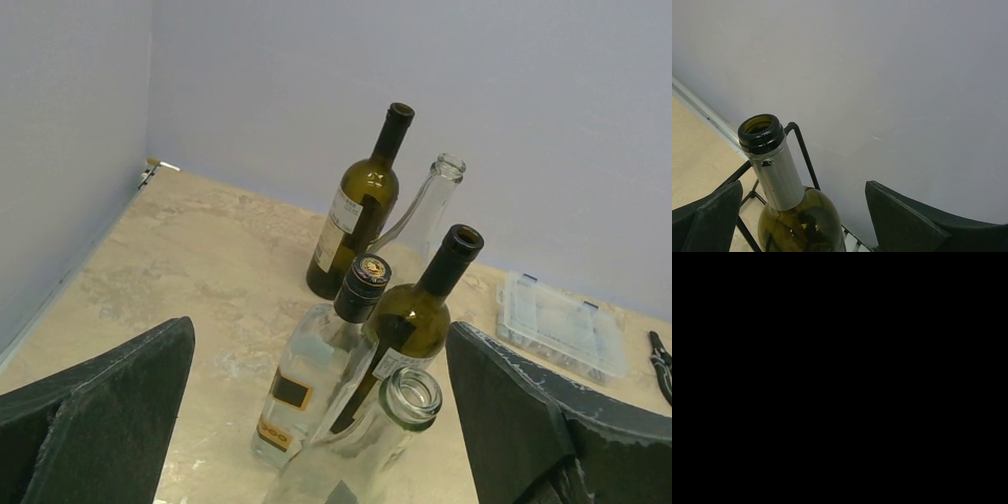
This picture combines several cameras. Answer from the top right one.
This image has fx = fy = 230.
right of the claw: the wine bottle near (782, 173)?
no
